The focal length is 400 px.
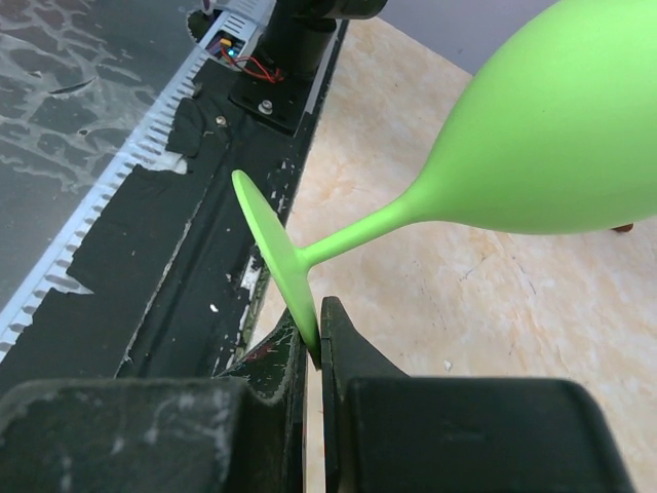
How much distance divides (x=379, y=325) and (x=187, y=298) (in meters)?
0.149

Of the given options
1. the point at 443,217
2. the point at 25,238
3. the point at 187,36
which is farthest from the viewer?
the point at 187,36

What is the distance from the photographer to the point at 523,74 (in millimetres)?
112

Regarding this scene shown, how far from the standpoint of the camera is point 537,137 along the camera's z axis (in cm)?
11.2

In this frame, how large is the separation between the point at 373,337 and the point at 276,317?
0.261 feet

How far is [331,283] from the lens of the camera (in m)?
0.324

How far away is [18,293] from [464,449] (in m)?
0.265

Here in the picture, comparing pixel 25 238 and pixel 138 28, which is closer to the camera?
pixel 25 238

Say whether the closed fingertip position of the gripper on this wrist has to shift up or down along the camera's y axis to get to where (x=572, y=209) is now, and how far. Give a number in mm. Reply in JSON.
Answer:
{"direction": "up", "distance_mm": 33}

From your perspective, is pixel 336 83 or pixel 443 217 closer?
pixel 443 217

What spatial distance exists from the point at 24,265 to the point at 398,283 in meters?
0.270

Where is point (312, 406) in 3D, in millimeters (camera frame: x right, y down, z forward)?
(-4, 37, 95)

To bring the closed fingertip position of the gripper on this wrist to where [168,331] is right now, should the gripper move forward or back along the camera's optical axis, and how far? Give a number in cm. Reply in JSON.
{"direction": "forward", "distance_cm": 9.9}

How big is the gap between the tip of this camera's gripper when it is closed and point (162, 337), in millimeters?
141

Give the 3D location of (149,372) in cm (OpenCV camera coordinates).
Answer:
(-10.4, 7.1, 23.3)

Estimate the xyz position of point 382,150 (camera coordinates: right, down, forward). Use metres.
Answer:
(0.059, -0.109, 0.442)

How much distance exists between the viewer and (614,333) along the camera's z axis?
1.521 feet

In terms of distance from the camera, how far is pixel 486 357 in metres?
0.357

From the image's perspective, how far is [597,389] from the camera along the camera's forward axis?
0.402m

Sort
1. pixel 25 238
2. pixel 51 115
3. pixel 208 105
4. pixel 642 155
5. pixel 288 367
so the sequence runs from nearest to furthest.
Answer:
1. pixel 288 367
2. pixel 642 155
3. pixel 25 238
4. pixel 51 115
5. pixel 208 105

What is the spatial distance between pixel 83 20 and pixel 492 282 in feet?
1.465

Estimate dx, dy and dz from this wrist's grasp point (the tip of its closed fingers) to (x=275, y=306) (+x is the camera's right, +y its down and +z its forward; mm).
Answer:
(-35, 21, 143)

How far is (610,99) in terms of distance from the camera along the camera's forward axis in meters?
0.102

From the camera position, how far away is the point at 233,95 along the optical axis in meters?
0.367

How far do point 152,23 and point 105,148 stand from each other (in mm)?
164

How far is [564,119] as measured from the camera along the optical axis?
0.352ft

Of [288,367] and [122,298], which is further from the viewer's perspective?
[122,298]
